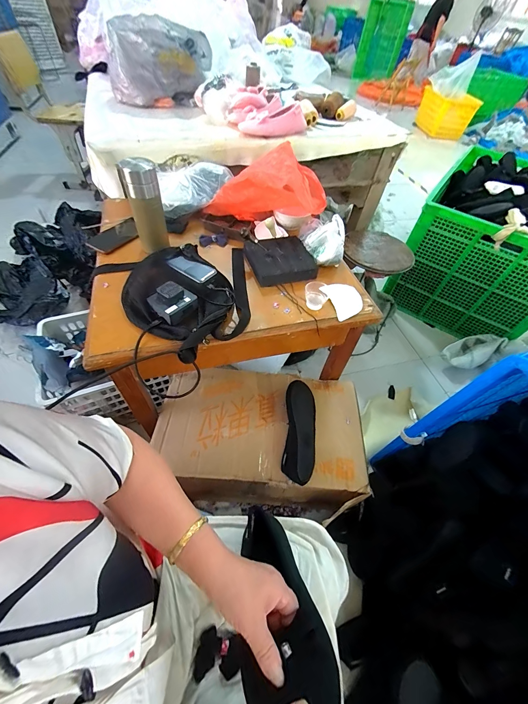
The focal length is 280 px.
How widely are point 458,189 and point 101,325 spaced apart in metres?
1.702

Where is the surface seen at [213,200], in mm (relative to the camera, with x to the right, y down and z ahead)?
(-140, -417, 768)

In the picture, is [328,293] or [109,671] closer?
[109,671]

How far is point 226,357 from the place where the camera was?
0.629 metres

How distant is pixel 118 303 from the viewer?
58.8 centimetres

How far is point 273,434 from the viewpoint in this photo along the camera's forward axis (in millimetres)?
733

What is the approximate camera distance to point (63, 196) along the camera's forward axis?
1.953 m

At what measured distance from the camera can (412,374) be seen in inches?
49.04

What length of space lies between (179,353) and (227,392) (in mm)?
312

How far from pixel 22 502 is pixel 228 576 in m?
0.239

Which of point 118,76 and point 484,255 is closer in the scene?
point 118,76

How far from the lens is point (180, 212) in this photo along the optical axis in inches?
30.21

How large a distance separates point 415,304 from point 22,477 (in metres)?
1.615

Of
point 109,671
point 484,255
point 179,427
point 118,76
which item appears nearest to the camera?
point 109,671

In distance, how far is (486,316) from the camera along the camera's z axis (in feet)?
4.250

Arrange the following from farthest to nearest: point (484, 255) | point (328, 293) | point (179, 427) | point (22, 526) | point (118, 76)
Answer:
point (484, 255) → point (118, 76) → point (179, 427) → point (328, 293) → point (22, 526)

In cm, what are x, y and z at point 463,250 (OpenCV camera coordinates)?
(84.0, -42.5, 117.6)

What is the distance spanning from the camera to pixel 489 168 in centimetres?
140.7

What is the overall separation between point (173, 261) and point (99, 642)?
586mm

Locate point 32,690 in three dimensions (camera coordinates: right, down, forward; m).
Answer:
(-0.127, 0.186, 0.154)

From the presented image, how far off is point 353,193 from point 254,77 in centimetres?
58.4

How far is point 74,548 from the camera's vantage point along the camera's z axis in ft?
0.669
